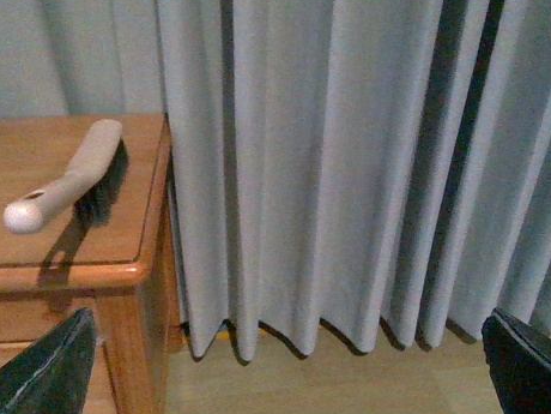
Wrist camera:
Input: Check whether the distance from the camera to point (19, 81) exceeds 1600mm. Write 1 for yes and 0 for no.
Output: 0
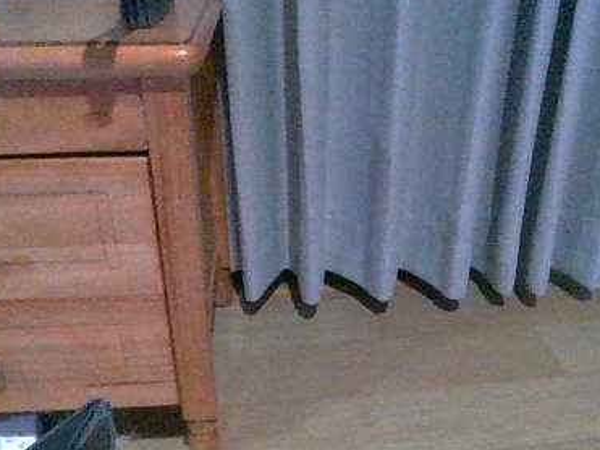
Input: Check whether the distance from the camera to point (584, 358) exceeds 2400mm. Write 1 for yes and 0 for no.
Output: 0
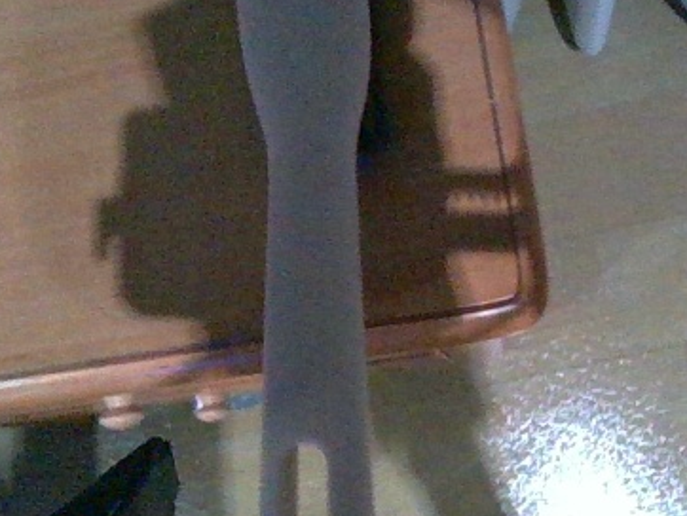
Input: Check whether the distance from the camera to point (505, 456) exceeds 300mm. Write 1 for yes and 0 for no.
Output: 1
